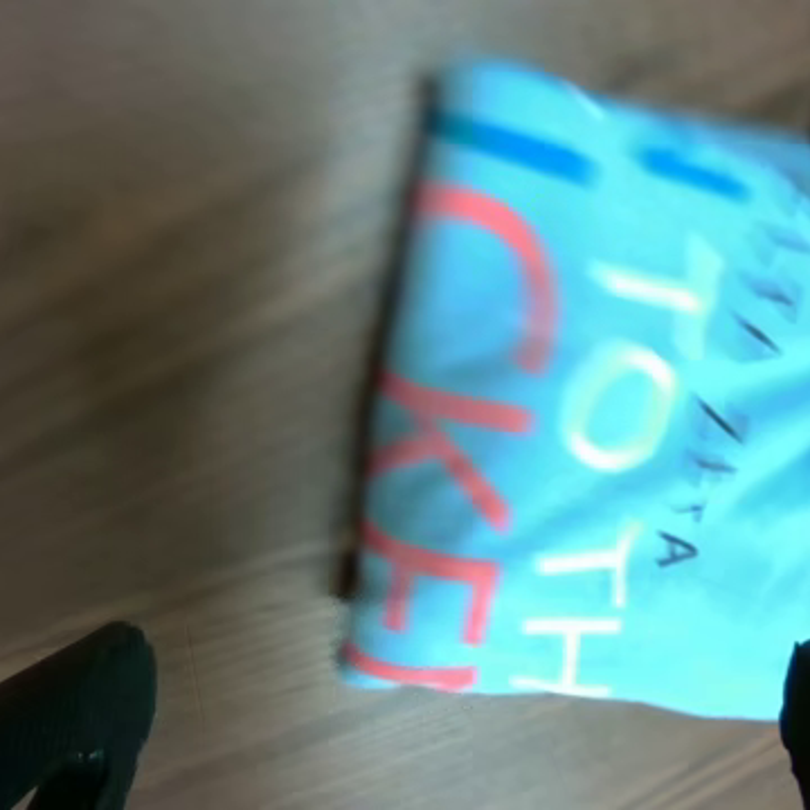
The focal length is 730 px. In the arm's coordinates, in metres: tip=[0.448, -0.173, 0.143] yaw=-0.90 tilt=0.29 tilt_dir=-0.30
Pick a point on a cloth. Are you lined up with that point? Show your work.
Cloth: at (685, 383)
Spot straight below the gripper: (362, 378)
Gap right in the picture ≈ 0.100 m
Gap up in the picture ≈ -0.001 m
Picture right, in the arm's axes = (cos(yaw), sin(yaw)) = (cos(-0.90), sin(-0.90)) = (0.622, -0.783)
Picture up, in the arm's axes = (-sin(yaw), cos(yaw)) = (0.783, 0.622)
Move = gap right × picture right + gap up × picture up = 0.100 × (0.622, -0.783) + (-0.001) × (0.783, 0.622) = (0.061, -0.079) m
Target = tip + move = (0.448, -0.173) + (0.061, -0.079) = (0.509, -0.252) m
Length of the move = √(0.061² + (-0.079)²) = 0.100 m
Lined up (within 0.02 m)? 0.100 ≥ 0.02, so no
